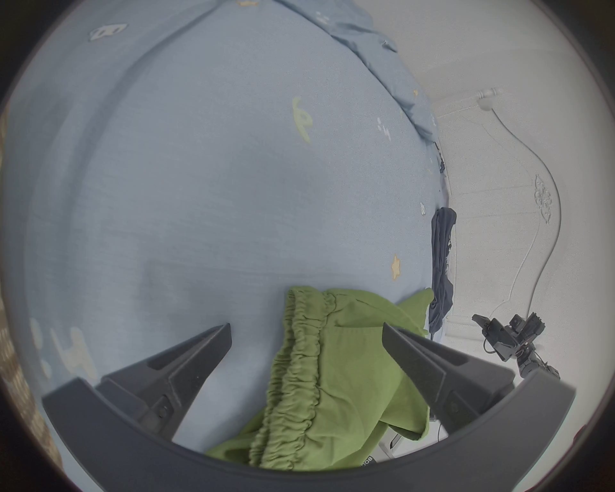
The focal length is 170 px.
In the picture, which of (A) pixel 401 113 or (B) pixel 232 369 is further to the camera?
(A) pixel 401 113

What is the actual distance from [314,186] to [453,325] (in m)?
1.012

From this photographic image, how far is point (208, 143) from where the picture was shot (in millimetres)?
80

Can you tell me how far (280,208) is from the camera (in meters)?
0.111

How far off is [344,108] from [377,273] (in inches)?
8.40

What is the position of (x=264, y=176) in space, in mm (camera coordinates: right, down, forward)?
(-29, -47, 104)

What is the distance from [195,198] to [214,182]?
1.5cm

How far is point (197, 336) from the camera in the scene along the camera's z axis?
0.064 meters

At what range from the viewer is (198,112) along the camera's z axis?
0.074 m

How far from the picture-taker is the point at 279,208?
0.362ft

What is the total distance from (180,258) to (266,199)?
0.205 ft

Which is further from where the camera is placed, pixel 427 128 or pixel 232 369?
pixel 427 128

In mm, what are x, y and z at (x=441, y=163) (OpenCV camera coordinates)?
(727, -452, 691)

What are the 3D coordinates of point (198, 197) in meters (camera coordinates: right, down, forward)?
(-0.059, -0.026, 0.078)

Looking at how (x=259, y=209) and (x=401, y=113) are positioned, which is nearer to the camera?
(x=259, y=209)

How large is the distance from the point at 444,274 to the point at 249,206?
0.596 metres

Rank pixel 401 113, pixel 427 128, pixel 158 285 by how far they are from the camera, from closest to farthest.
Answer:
pixel 158 285 < pixel 401 113 < pixel 427 128

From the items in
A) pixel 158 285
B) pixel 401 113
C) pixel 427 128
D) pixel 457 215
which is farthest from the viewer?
pixel 457 215

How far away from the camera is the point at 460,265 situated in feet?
2.117

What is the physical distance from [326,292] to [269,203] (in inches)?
3.12

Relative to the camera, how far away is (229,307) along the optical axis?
0.284 ft

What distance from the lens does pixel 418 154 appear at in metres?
0.411

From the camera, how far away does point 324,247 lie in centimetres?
13.6
